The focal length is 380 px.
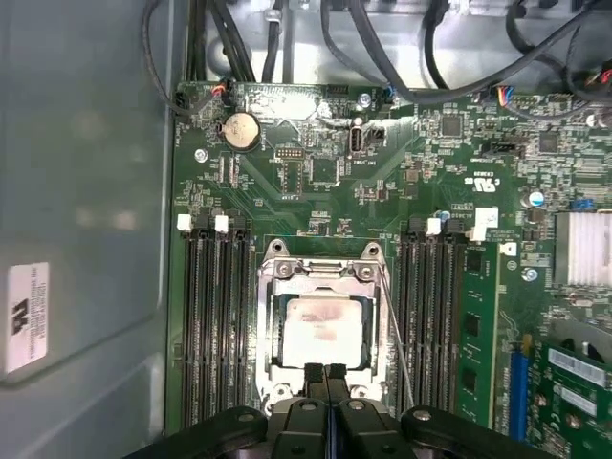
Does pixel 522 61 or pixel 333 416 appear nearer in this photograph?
pixel 333 416

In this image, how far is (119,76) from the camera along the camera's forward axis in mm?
158

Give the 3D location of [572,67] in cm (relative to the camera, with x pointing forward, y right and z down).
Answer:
(22.7, 16.2, -10.1)

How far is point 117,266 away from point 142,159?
0.182ft

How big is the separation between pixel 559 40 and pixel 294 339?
9.07 inches

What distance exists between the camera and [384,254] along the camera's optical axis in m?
0.221

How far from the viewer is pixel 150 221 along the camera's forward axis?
199mm

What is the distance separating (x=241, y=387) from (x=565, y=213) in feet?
0.690

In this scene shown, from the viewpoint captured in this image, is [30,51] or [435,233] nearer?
[30,51]

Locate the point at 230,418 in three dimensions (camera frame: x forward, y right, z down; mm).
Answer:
(103, -20, 51)

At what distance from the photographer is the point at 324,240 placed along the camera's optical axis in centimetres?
22.0

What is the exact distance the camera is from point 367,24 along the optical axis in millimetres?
164

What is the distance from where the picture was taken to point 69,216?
0.419 feet

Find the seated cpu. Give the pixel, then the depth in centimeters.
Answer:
[320, 326], 21.2 centimeters

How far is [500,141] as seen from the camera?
0.220 m

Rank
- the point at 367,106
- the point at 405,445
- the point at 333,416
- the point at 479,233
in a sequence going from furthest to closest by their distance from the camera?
the point at 367,106 > the point at 479,233 > the point at 333,416 > the point at 405,445

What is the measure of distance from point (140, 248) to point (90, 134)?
0.066m

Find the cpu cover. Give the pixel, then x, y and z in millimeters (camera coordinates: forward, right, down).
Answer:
[266, 330], at (218, -21, 56)

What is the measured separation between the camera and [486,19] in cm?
23.7
